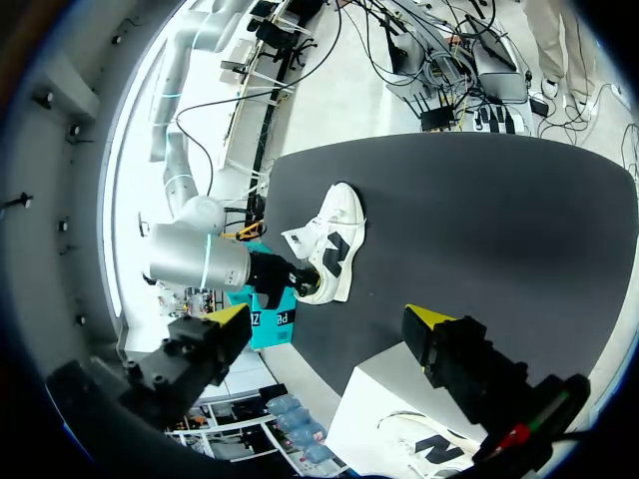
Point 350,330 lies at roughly 47.5 cm from the camera.
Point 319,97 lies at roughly 203.8 cm from the camera.
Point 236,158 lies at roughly 302.6 cm from the camera.
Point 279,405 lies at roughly 192.2 cm from the camera.
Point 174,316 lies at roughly 278.7 cm from the camera.
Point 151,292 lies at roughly 250.3 cm from the camera.
